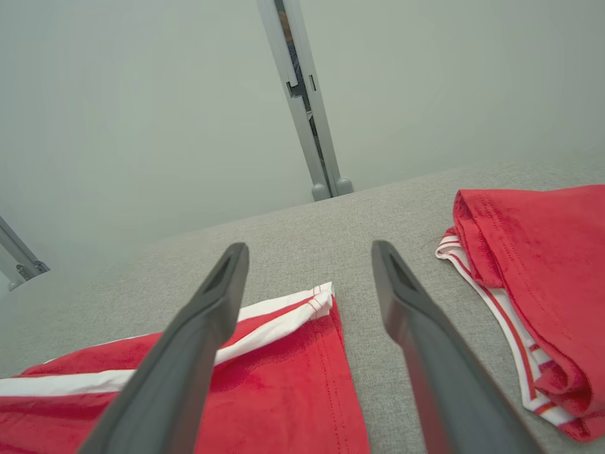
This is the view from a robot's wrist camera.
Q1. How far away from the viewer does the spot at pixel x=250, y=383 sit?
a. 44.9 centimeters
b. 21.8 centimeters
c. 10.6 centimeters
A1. b

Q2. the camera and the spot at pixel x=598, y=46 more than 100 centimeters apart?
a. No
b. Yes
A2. a

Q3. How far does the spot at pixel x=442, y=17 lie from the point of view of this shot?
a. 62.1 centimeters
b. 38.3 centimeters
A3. a

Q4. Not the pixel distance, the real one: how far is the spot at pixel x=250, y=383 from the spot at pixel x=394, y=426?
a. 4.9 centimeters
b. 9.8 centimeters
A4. b

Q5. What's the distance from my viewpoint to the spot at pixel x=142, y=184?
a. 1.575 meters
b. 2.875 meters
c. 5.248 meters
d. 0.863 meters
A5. d

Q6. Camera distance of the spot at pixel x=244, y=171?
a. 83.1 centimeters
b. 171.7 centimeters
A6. a

